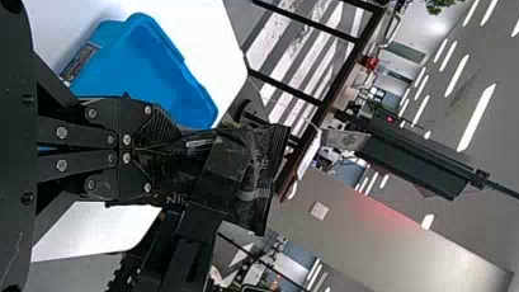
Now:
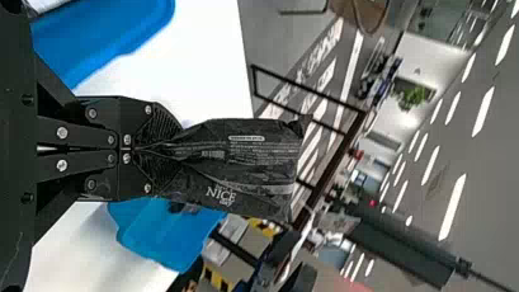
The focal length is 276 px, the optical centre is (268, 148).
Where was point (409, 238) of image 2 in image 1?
[421, 150]
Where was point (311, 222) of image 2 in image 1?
[318, 140]
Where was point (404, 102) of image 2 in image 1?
[433, 3]
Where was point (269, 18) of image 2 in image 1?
out of view
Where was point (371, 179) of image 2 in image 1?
[390, 95]
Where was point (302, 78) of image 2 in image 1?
out of view
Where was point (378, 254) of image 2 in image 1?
[389, 169]
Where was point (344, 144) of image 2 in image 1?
[356, 50]
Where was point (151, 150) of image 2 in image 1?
moved
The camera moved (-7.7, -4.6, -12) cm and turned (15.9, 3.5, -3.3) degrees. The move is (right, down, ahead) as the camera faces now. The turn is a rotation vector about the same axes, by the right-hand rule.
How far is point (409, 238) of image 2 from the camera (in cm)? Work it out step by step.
Match in image 1: (421, 150)
Lens distortion: small
With the camera's turn undone = (421, 150) rotated by (-15.9, -3.5, 3.3) degrees = (403, 236)
Disparity in x = 403 - 409 = -6 px, too small to triangulate
Estimated depth ≈ 178.8 cm
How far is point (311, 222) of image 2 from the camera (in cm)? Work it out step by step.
Match in image 1: (318, 140)
Lens distortion: small
With the camera's turn undone = (318, 140) rotated by (-15.9, -3.5, 3.3) degrees = (300, 220)
Disparity in x = 300 - 311 = -11 px
Pixels from centre = 300 - 268 = 32 px
Depth = (focal length × move right - pixels from centre × move ahead) / disparity = (276 × (-7.7) - 32 × (-12)) / (-11) = (-2125.2 - (-384)) / (-11) = -1741.2 / (-11) = 158.3 cm
